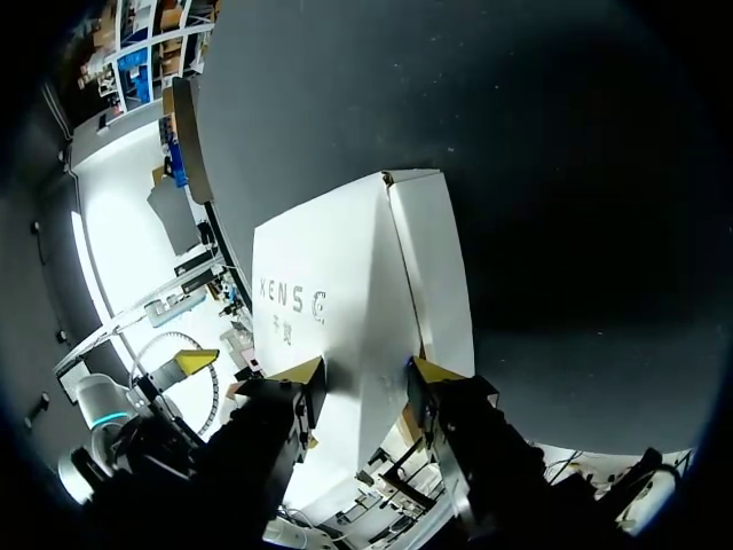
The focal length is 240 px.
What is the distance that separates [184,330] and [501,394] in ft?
11.442

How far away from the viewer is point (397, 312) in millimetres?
99

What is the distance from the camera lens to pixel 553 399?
10.1 cm

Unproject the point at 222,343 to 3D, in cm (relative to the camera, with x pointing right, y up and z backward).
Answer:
(-200.7, -92.5, -277.8)

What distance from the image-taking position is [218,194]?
538 mm

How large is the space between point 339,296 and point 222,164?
472 mm

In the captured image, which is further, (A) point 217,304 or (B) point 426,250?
(A) point 217,304

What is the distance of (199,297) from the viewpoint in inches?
54.46

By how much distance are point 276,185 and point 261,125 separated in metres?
0.075

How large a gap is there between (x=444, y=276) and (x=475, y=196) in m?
0.040

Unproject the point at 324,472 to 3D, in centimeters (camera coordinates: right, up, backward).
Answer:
(-78.3, -345.9, -313.9)

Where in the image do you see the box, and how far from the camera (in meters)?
(333, 276), 0.108 meters

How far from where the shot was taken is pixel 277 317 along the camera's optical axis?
0.528 feet

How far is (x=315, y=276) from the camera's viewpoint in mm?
120

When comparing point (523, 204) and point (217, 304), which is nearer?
point (523, 204)

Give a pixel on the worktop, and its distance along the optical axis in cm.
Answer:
[515,172], 7.9 cm

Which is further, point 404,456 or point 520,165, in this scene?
point 404,456

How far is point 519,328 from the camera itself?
0.351ft

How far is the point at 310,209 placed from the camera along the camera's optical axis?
0.123m
